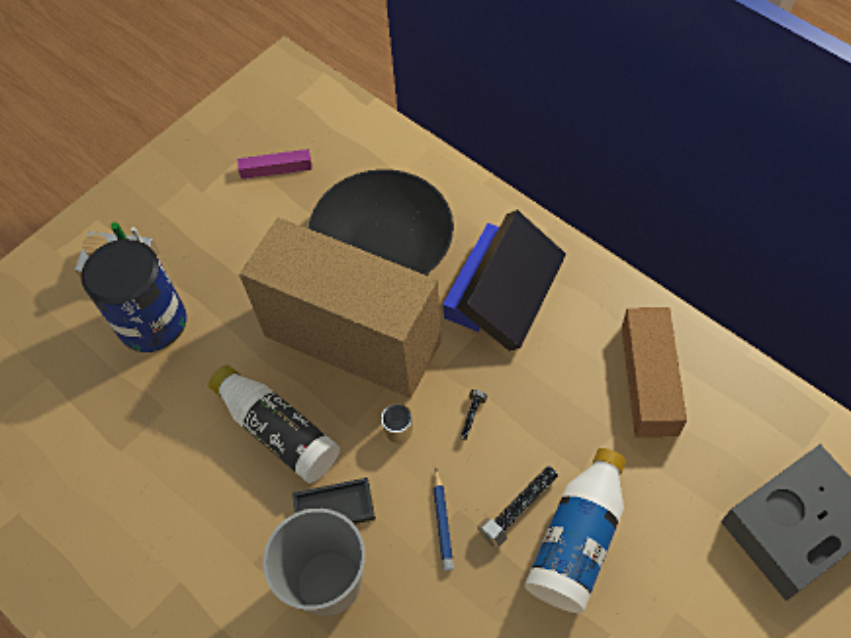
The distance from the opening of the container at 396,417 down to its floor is 32 mm.
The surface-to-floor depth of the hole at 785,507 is 8 mm.
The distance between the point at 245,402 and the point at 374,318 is 162 mm.
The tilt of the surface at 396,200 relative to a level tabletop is 36 degrees.
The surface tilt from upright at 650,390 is 90 degrees.
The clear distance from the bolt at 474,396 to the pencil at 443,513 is 38 mm.
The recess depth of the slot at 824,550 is 17 mm.
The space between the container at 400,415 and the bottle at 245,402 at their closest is 46 mm.
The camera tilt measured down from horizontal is 61 degrees.
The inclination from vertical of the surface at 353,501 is 90 degrees.
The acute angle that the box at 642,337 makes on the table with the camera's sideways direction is 89 degrees.
